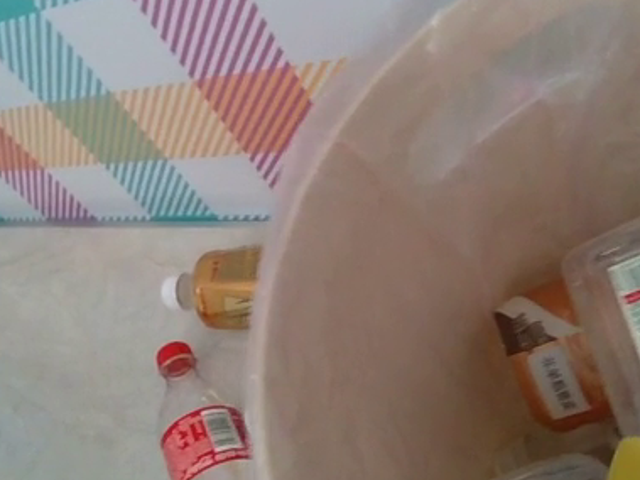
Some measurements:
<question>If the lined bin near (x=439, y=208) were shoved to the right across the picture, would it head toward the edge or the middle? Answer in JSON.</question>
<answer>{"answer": "the edge"}</answer>
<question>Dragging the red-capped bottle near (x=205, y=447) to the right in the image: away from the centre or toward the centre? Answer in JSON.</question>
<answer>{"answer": "toward the centre"}</answer>
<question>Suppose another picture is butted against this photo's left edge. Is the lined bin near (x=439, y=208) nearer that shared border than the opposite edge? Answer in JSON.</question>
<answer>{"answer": "no"}</answer>
